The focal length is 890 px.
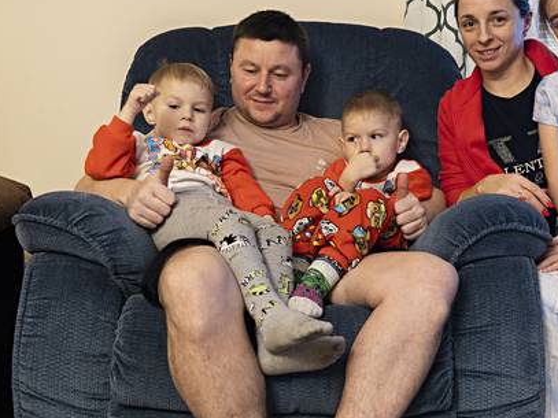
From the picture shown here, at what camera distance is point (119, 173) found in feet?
6.30

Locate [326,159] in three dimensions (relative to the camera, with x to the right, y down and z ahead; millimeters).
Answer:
(113, -115, 2079)

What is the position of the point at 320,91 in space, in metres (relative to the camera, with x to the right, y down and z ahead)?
(0.11, -0.31, 2.33)

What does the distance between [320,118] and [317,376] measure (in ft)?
2.83

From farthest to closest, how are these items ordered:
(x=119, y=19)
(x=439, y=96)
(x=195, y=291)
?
(x=119, y=19) > (x=439, y=96) > (x=195, y=291)

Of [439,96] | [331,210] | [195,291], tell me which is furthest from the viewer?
[439,96]

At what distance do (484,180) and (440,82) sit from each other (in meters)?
0.46

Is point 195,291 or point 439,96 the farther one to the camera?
point 439,96

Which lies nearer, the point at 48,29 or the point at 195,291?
the point at 195,291

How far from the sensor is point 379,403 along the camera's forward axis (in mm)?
1460

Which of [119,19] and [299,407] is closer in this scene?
[299,407]

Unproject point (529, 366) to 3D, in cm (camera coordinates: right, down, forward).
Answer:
(46, 29, 159)

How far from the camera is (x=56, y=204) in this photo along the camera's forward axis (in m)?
1.67

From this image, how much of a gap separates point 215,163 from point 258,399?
1.99 feet

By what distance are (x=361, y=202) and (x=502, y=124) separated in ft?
1.51

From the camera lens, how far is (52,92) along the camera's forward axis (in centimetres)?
297

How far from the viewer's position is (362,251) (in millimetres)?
1722

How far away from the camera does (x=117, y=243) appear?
64.7 inches

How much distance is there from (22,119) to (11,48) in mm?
229

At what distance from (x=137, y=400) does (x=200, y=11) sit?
1.57 m

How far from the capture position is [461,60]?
8.55 feet

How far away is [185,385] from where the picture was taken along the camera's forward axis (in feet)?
4.89

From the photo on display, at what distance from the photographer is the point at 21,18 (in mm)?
2974
